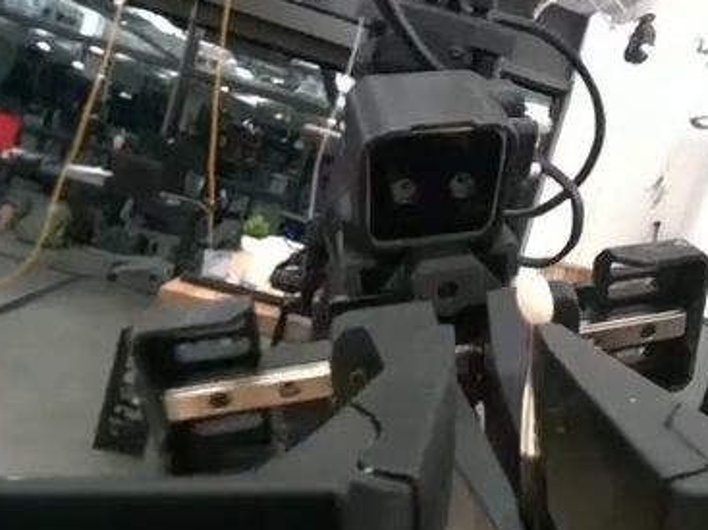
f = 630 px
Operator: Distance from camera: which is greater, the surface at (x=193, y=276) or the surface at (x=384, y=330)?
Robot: surface at (x=193, y=276)
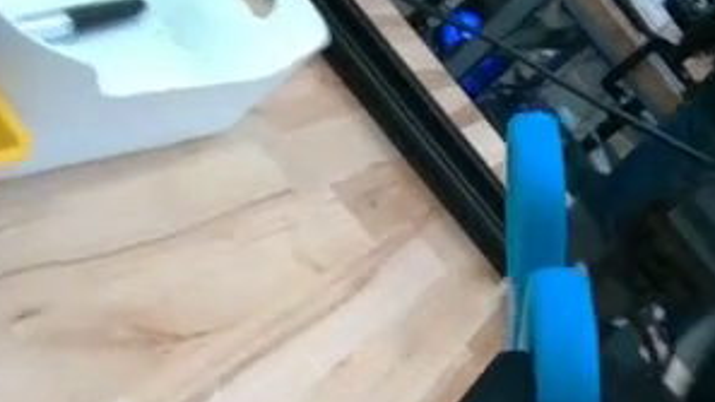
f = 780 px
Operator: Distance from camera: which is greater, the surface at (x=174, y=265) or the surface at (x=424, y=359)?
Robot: surface at (x=424, y=359)
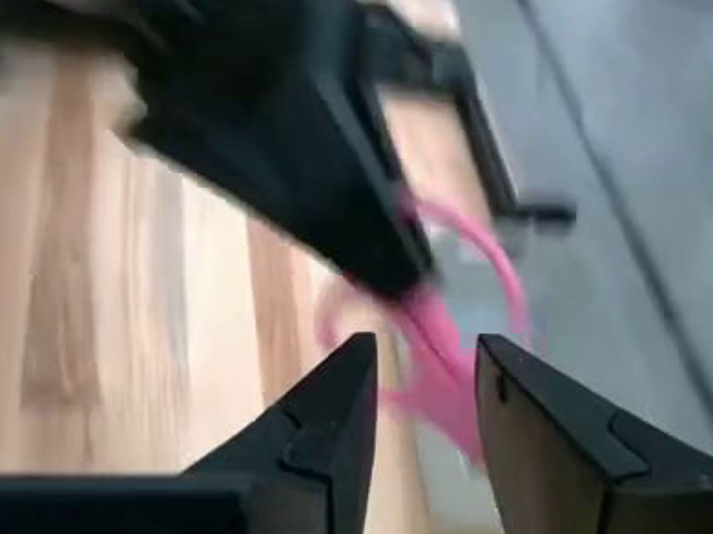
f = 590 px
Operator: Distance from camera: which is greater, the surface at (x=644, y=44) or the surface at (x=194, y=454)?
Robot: surface at (x=644, y=44)
